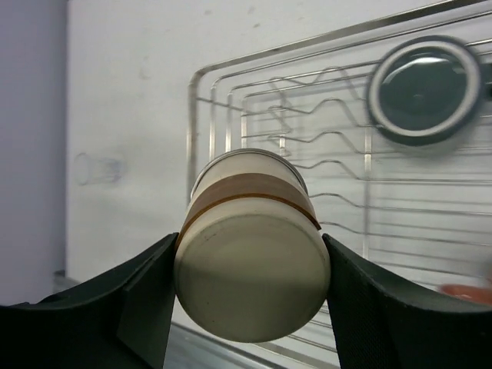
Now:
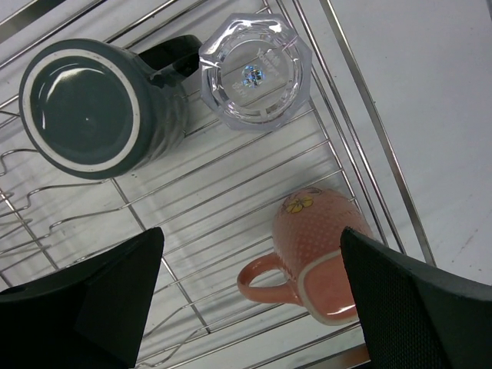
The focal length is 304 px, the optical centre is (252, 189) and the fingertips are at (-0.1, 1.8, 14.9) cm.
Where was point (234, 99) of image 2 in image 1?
out of view
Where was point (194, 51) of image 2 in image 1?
out of view
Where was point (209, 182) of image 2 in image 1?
[442, 199]
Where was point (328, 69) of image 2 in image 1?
out of view
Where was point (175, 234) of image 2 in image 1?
[382, 225]
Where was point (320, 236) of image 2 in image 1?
out of view
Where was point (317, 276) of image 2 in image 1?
out of view
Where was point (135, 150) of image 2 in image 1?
[442, 131]
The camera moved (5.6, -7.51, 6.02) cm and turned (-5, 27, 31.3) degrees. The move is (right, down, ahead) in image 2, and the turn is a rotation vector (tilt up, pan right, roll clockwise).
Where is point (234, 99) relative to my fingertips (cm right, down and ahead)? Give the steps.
Same point in image 1: out of view, so can't triangulate
Estimated depth ~ 17.5 cm
Right of the camera = (x - centre x) * depth / focal length = (234 - 252) * 17.5 / 304 = -1.0 cm
Down from the camera = (y - centre y) * depth / focal length = (99 - 189) * 17.5 / 304 = -5.2 cm
From the fingertips = (right, down, depth) - fingertips = (-1.0, -5.2, 17.5) - (-0.1, 1.8, 14.9) = (-0.9, -7.0, 2.6) cm
Is that point where the fingertips would close? no
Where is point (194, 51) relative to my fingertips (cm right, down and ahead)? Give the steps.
Same point in image 1: out of view, so can't triangulate
Estimated depth ~ 20.8 cm
Right of the camera ~ -4.0 cm
Down from the camera ~ -9.6 cm
From the fingertips = (right, down, depth) - fingertips = (-4.0, -9.6, 20.8) - (-0.1, 1.8, 14.9) = (-3.9, -11.4, 5.9) cm
Is that point where the fingertips would close? no
